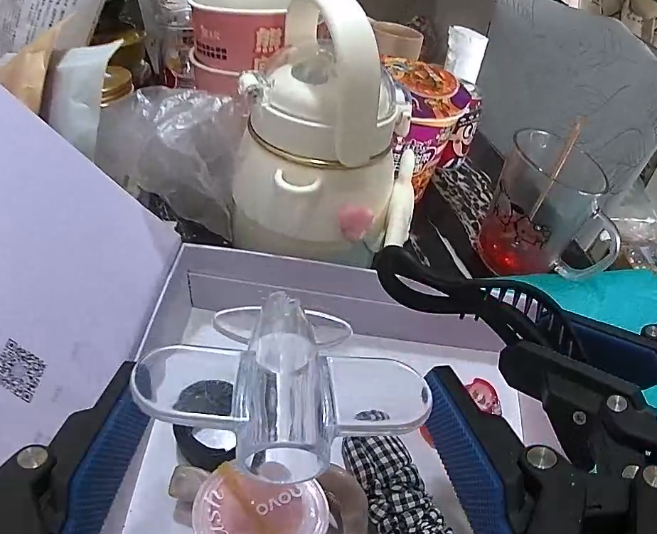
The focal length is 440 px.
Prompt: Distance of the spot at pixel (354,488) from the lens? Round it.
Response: The spot at pixel (354,488) sits about 16 cm away.

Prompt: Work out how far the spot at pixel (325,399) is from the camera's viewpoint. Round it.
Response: Around 10 cm.

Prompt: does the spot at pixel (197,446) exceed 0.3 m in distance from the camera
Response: No.

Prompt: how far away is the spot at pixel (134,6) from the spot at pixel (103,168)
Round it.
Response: Looks like 24 cm.

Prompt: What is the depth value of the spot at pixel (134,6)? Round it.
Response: It's about 33 cm away.

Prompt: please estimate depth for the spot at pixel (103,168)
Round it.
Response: Maybe 21 cm.

